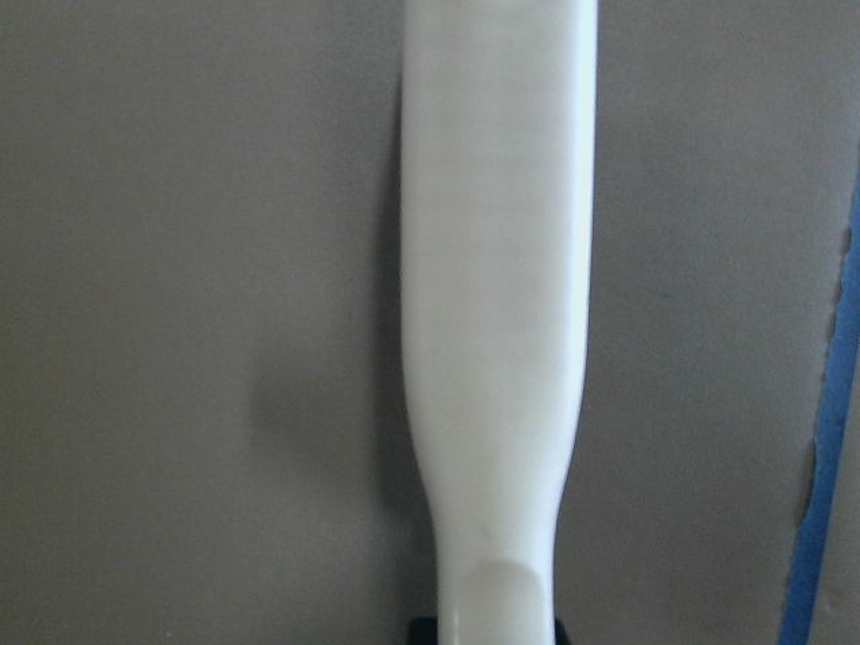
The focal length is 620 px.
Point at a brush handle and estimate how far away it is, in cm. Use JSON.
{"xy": [497, 70], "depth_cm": 14.9}
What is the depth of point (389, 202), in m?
0.21
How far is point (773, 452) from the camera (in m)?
0.21
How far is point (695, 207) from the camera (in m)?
0.21
